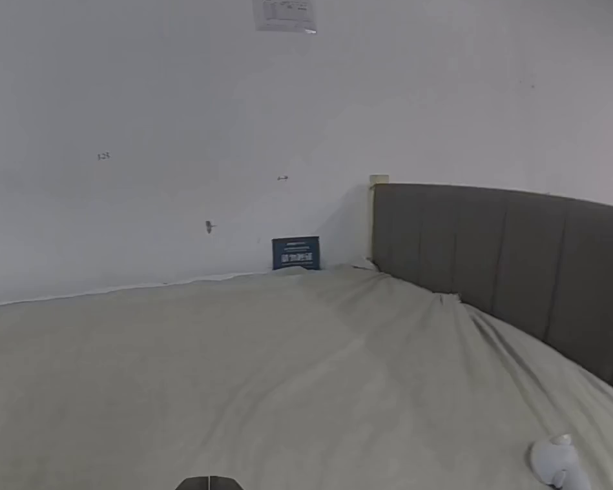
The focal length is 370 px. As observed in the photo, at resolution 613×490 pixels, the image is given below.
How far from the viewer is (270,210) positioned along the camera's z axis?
4.324 ft

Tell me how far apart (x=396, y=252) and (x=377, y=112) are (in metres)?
0.579

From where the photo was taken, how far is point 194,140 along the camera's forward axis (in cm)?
119.9

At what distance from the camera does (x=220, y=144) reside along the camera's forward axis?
4.039 ft

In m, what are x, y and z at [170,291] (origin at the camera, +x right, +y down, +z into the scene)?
(-0.396, 0.130, 1.014)

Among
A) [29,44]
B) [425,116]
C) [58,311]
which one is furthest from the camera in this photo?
[425,116]

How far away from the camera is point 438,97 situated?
147.6cm

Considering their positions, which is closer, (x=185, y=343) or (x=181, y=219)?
(x=185, y=343)

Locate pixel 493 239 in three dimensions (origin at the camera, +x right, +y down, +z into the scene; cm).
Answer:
(41.5, -2.9, 76.8)

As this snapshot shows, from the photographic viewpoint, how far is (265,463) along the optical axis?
370mm

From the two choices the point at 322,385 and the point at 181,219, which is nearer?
the point at 322,385

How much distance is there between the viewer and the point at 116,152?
1118 millimetres

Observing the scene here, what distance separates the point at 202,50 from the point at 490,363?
124.2cm

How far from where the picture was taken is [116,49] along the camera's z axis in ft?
3.505

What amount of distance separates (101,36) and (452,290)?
1.354 meters

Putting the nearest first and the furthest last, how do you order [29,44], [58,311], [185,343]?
[185,343]
[58,311]
[29,44]

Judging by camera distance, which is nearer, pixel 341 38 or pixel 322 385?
pixel 322 385

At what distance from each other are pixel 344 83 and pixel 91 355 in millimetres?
1247

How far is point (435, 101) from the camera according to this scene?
1474 millimetres

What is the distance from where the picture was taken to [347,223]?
1.416 m

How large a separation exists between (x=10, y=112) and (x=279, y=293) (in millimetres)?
1127

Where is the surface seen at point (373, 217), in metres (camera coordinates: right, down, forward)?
(0.243, -0.105, 1.347)

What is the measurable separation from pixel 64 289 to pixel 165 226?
43.8 cm
